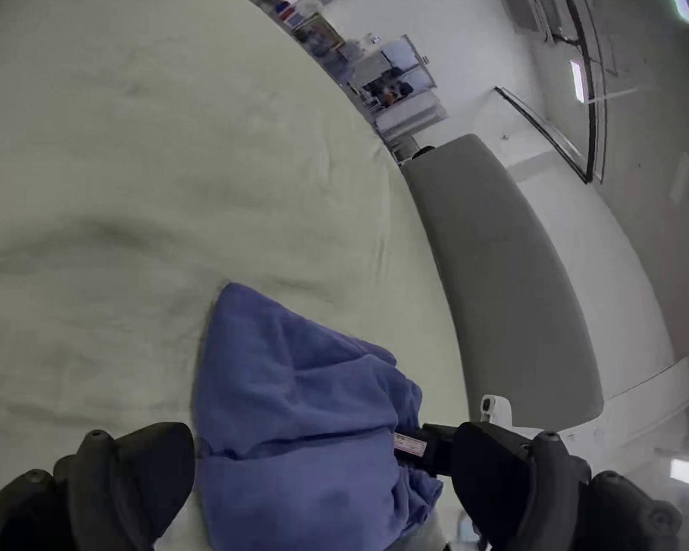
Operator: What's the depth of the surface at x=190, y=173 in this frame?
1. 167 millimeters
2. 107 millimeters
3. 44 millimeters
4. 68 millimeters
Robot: 1. 167 millimeters
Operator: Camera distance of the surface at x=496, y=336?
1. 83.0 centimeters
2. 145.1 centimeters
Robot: 1. 83.0 centimeters
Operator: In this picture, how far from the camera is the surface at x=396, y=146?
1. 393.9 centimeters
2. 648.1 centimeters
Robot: 2. 648.1 centimeters
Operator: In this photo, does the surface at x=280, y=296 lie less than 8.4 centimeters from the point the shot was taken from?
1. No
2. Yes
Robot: 1. No
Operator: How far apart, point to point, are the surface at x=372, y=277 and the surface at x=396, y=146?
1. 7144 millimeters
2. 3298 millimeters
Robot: 1. 7144 millimeters
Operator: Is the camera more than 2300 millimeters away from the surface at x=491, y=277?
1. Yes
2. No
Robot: 2. No
